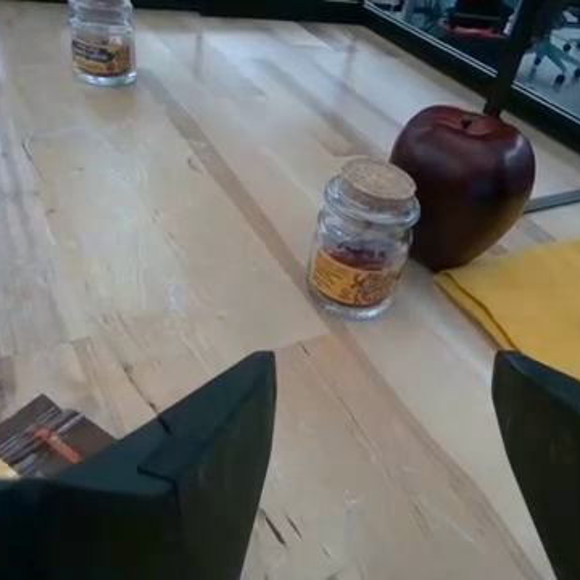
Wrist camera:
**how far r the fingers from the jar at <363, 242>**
10.2 cm

